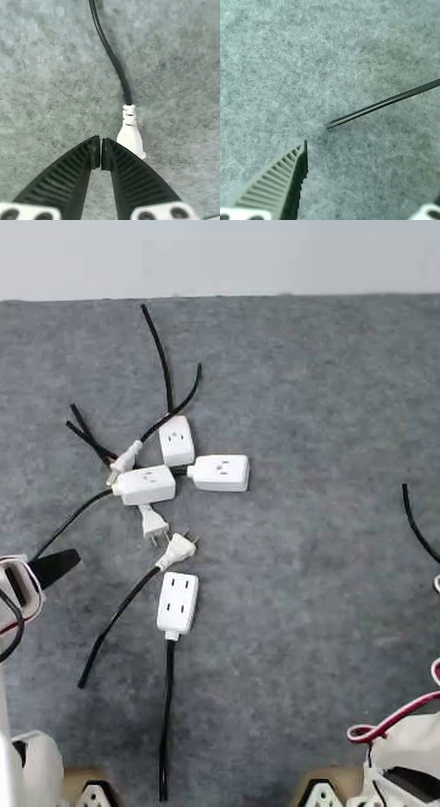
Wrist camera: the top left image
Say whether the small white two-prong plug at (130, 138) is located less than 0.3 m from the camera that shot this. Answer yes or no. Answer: Yes.
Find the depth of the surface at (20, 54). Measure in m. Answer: ~0.139 m.
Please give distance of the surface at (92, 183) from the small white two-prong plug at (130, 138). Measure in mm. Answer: ~61 mm.
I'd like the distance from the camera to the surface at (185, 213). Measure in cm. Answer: ~7.4 cm.
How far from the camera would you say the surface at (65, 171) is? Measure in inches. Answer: ~3.8 in.
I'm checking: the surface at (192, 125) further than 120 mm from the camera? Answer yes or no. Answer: Yes.
